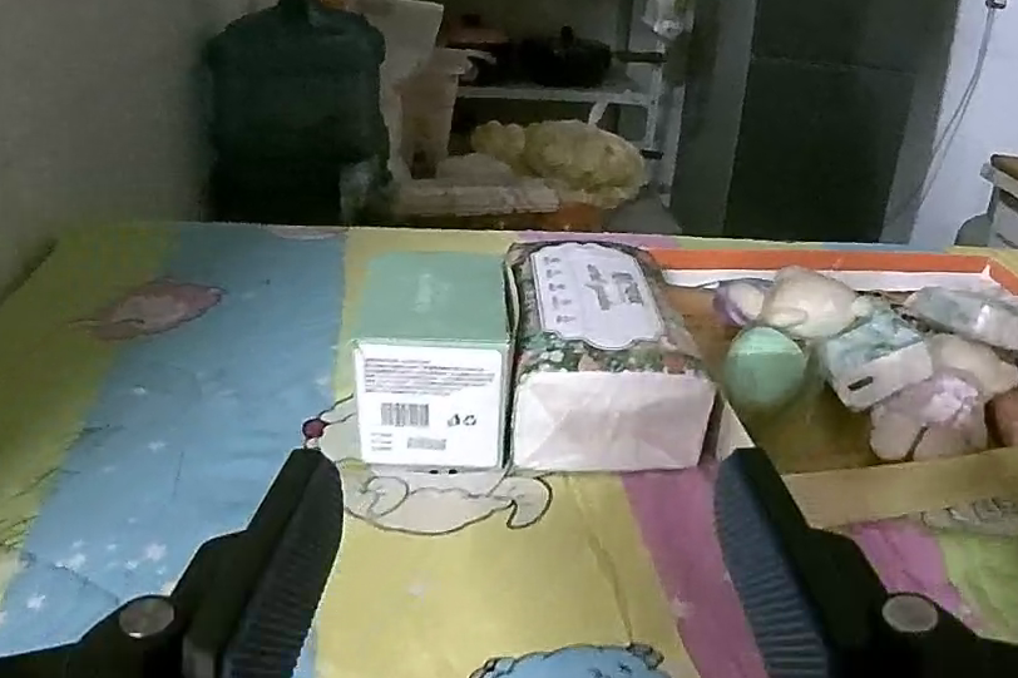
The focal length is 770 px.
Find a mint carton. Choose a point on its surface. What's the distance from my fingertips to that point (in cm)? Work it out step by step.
Where the fingertips would meet: at (534, 460), depth: about 13.1 cm
Mint carton: at (433, 379), depth: about 31.2 cm
Ahead = object depth - fingertip depth = 31.2 - 13.1 = 18.1 cm
Right of the fingertips: about -4.2 cm
Down from the fingertips: about 1.4 cm
Total distance = sqrt(ahead^2 + right^2 + down^2) = sqrt(18.1^2 + (-4.2)^2 + 1.4^2) = 18.6 cm
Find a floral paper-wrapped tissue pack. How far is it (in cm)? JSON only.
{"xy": [606, 372], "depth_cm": 31.4}
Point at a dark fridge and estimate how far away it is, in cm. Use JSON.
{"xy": [819, 15], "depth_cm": 197.1}
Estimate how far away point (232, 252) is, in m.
0.522
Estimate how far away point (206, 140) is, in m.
1.044
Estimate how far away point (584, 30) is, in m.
2.325
